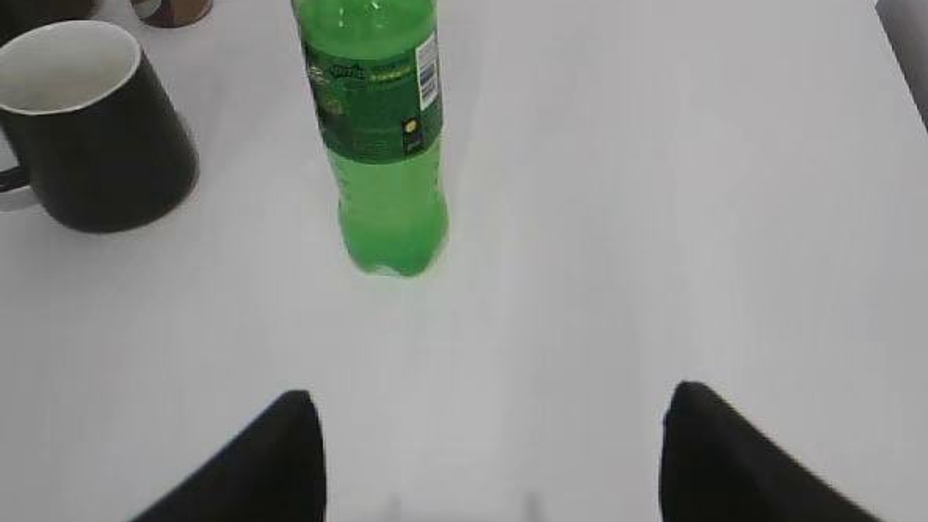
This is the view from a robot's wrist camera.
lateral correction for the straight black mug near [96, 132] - left
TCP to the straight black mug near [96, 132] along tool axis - 27.9 cm
